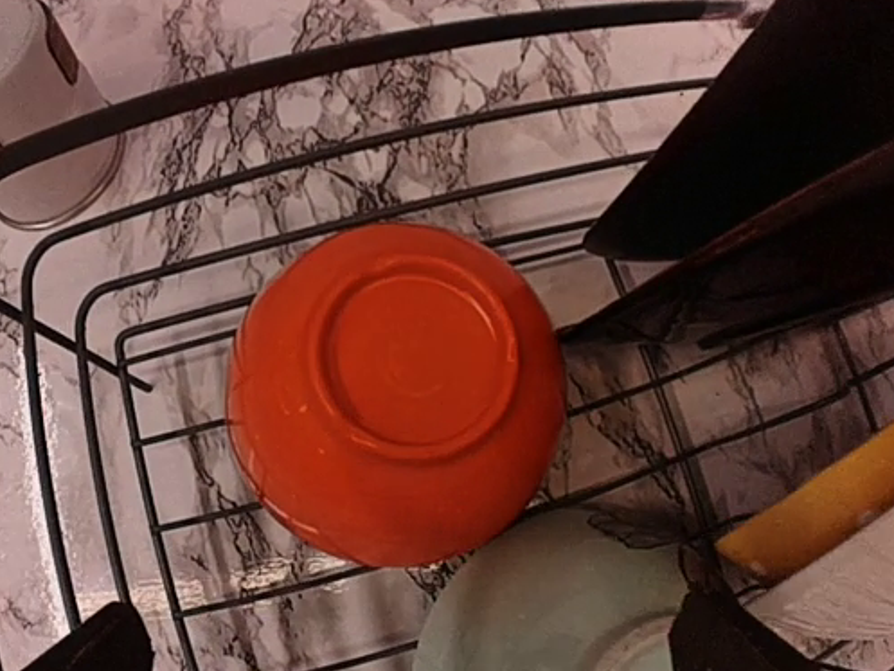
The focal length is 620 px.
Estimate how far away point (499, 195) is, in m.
0.260
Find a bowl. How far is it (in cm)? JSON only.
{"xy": [396, 387], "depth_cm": 15.9}
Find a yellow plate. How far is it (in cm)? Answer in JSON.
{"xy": [858, 486], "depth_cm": 9.7}
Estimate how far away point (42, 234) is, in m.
0.249
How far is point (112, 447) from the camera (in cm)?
22.2
